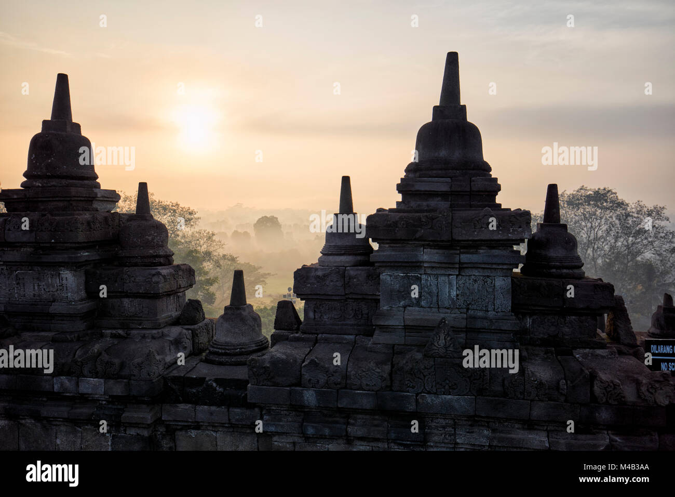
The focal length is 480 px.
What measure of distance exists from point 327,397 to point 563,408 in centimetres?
214

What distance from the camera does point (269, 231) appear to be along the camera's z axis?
5491cm

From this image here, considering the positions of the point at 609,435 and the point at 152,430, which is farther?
the point at 152,430

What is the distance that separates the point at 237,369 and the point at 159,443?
3.66 feet

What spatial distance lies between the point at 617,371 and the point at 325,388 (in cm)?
273

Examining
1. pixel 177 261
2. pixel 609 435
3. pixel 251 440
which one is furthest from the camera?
pixel 177 261

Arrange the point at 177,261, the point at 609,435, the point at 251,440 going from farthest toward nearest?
1. the point at 177,261
2. the point at 251,440
3. the point at 609,435

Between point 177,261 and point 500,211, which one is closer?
point 500,211

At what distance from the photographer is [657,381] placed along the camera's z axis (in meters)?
4.22

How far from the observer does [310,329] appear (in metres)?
5.50

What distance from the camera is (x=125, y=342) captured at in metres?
5.43

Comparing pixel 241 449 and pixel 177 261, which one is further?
pixel 177 261

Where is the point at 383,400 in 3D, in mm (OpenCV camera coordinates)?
(437, 1429, 4516)

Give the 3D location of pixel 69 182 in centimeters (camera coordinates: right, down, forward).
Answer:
(-327, -81, 584)

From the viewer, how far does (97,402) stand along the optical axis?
5.20m

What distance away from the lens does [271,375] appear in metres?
4.75

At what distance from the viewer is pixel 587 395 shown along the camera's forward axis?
426 cm

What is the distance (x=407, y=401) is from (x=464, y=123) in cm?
310

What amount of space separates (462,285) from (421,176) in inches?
52.6

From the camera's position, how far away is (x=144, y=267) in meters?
5.72

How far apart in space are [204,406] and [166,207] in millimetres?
22164

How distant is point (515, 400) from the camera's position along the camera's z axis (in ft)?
14.2

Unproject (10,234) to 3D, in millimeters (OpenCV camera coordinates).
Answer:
(-3802, -166, 5582)
